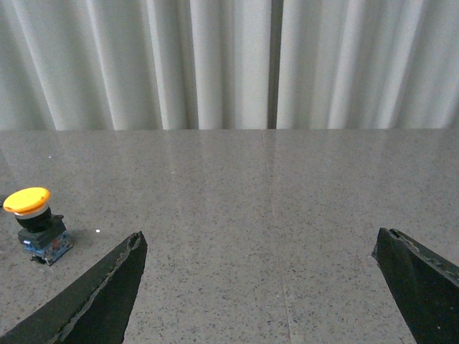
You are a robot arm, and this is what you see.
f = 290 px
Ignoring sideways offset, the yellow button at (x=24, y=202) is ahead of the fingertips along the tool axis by 5.7 in.
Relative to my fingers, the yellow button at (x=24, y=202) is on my left.
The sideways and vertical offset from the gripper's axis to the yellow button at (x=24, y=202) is 8.1 in left and 3.5 in down.
